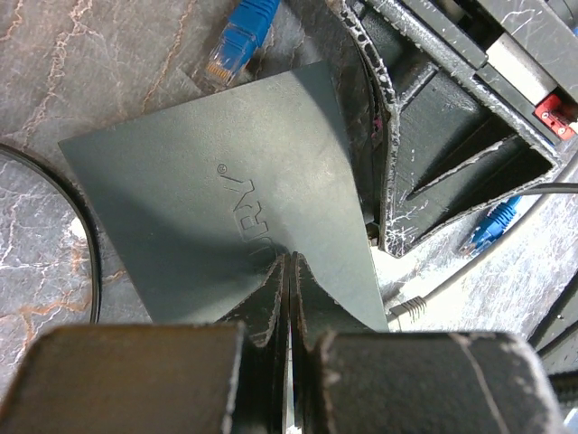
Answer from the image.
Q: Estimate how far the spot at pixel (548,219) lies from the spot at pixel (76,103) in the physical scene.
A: Roughly 30.8 cm
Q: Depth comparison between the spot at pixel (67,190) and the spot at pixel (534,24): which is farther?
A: The spot at pixel (67,190)
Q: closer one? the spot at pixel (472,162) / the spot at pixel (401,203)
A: The spot at pixel (472,162)
